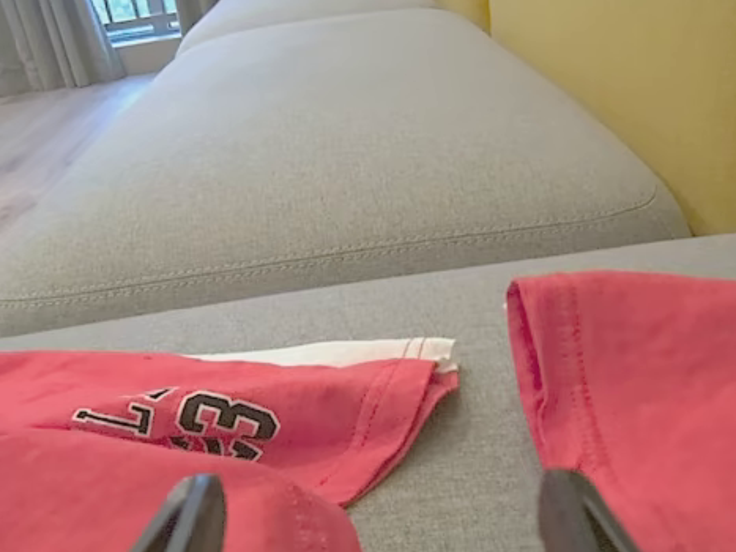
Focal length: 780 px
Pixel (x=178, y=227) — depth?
596 millimetres
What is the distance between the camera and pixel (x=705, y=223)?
608 millimetres
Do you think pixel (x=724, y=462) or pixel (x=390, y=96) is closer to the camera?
pixel (x=724, y=462)
